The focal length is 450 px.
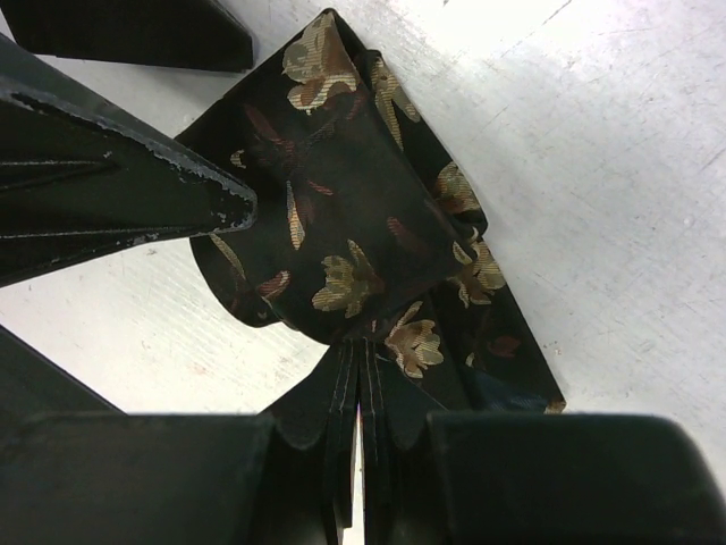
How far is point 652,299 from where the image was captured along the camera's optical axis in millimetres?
162

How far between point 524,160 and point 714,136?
0.06 m

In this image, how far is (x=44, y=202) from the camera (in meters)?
0.10

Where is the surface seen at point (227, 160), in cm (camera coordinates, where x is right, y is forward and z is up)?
(-3.9, 12.9, 3.2)

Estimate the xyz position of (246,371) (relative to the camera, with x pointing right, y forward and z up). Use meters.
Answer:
(-0.058, 0.228, -0.051)

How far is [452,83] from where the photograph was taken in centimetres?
15.2

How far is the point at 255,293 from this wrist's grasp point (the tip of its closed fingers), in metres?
0.04

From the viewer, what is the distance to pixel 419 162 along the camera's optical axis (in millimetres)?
143

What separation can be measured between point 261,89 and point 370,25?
5.2cm

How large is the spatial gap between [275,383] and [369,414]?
0.16 m

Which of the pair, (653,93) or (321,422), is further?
(653,93)

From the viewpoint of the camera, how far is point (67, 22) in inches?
5.62

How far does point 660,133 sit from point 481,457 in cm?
15.3

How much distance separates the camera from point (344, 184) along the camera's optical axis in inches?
4.89

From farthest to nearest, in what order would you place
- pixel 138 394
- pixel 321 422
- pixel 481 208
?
1. pixel 138 394
2. pixel 481 208
3. pixel 321 422

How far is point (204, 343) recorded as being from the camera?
22.8 centimetres

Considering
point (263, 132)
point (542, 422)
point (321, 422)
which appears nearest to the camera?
point (542, 422)

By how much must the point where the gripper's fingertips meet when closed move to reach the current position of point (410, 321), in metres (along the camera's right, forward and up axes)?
(0.022, 0.020, 0.000)

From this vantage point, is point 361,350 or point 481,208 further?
point 481,208

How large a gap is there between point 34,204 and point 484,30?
0.14 meters

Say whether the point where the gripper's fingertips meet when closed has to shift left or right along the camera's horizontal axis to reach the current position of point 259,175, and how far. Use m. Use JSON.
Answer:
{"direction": "left", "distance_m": 0.026}

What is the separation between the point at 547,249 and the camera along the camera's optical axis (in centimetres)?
16.5

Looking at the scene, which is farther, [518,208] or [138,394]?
[138,394]

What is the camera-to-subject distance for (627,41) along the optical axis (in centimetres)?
13.4

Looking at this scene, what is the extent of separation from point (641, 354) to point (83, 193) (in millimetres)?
192

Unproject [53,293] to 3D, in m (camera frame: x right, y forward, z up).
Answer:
(-0.168, 0.242, -0.012)

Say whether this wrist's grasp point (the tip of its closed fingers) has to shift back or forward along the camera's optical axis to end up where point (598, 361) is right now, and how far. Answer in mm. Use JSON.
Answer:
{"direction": "forward", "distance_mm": 28}
